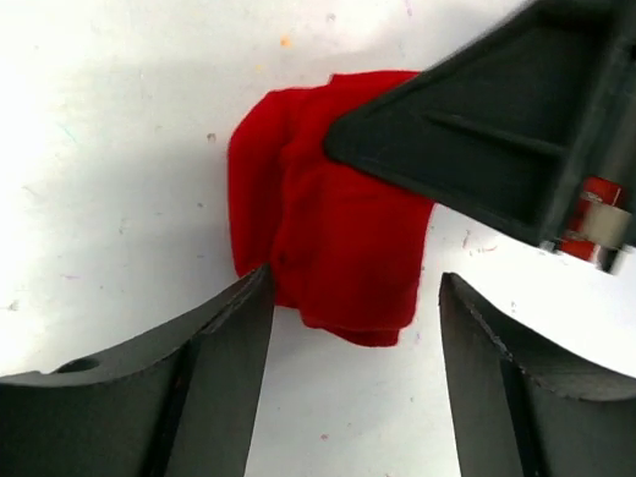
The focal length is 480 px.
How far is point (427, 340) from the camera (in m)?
0.221
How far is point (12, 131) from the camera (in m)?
0.130
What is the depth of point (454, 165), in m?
0.136
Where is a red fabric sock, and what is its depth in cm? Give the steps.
Location: (338, 234)
Edge pixels: (230, 220), (432, 205)
Apparent size = √((432 − 230)² + (220 − 205)²) = 203 px
Real size ≈ 6.7 cm
Distance from the camera = focal length × real size / apparent size = 480 × 6.7 / 203 = 15.8 cm
